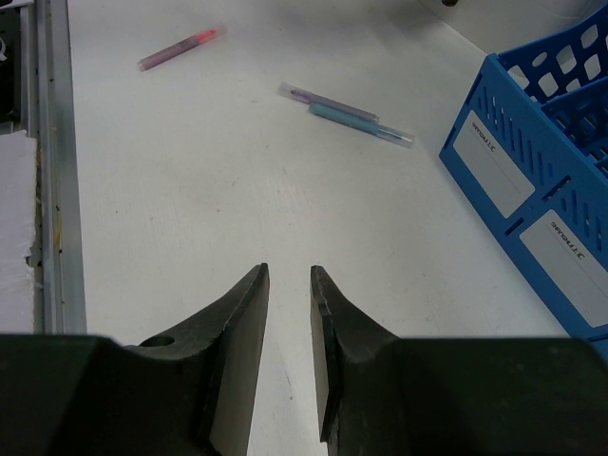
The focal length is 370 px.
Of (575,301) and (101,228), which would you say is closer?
(575,301)

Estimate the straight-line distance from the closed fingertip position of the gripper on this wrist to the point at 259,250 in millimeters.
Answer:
202

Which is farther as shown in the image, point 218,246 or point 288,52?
point 288,52

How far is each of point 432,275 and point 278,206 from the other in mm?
158

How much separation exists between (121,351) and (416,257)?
1.072ft

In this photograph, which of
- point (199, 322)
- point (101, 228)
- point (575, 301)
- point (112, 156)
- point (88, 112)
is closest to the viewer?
point (199, 322)

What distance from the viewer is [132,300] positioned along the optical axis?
33.0 centimetres

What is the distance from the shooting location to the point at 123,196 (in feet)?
1.235

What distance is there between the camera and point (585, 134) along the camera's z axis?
360 mm

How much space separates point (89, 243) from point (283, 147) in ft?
0.703

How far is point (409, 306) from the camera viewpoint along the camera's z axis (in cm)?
32.3

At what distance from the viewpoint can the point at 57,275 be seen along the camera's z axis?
34.8cm

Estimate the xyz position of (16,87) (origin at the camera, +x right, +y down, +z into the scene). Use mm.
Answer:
(-349, -177, 447)

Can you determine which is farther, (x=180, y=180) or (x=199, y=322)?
(x=180, y=180)

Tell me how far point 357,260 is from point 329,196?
0.073 metres

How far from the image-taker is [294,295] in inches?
12.96

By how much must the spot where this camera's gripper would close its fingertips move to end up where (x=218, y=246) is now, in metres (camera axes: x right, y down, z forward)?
(-0.074, -0.004, 0.201)

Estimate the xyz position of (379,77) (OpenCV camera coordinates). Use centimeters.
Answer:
(8.9, -18.5, 43.8)

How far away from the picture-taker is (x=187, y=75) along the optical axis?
1.464 feet

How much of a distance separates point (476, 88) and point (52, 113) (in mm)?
463

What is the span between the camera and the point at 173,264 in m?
0.344

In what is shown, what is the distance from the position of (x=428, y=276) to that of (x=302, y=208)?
134 millimetres

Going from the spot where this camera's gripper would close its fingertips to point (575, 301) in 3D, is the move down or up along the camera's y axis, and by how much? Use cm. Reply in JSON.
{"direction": "down", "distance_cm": 3.7}

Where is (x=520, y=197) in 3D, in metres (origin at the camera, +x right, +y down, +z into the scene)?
(0.174, -0.029, 0.297)

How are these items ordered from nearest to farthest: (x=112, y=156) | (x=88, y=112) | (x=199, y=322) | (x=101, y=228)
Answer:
(x=199, y=322) → (x=101, y=228) → (x=112, y=156) → (x=88, y=112)

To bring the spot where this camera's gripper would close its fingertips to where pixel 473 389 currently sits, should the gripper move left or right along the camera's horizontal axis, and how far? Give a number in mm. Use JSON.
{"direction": "right", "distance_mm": 20}

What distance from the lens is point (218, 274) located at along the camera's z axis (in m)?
0.339
